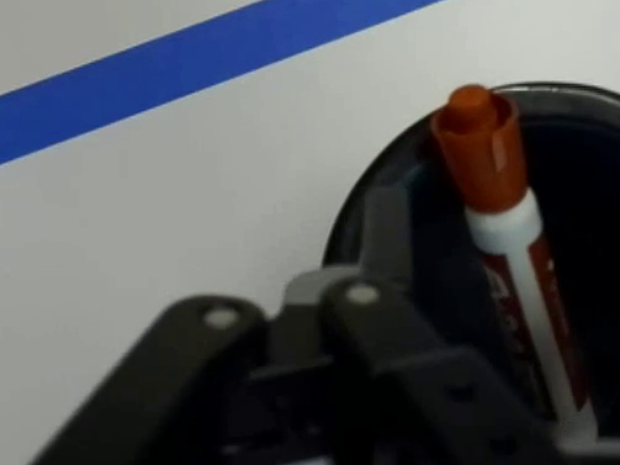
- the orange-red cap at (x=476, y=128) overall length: 0.029 m
